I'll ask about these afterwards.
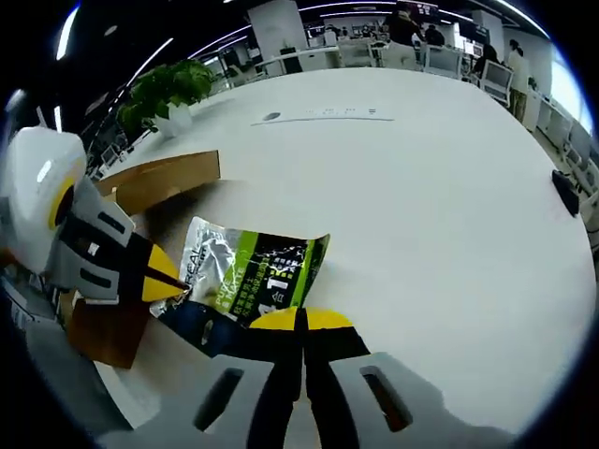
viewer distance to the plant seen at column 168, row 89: 41.8 cm
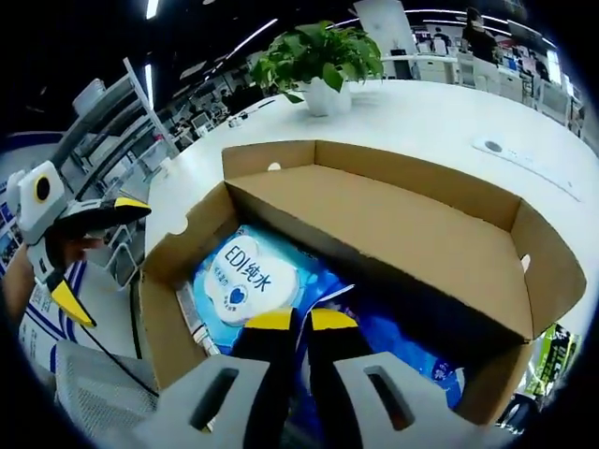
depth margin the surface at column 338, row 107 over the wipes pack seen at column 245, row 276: 33.8 cm
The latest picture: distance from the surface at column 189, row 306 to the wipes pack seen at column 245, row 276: 9.6 cm
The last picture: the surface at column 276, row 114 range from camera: 77.5 cm
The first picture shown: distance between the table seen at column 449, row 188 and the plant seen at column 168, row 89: 74.5 cm
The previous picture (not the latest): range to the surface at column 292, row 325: 8.4 cm
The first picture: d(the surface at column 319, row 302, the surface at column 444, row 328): 10.0 cm
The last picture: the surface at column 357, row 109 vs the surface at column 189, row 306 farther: the surface at column 357, row 109
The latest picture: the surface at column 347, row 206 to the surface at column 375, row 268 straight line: 6.6 cm
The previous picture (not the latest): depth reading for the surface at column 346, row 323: 8.4 cm
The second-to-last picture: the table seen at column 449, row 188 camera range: 17.0 cm
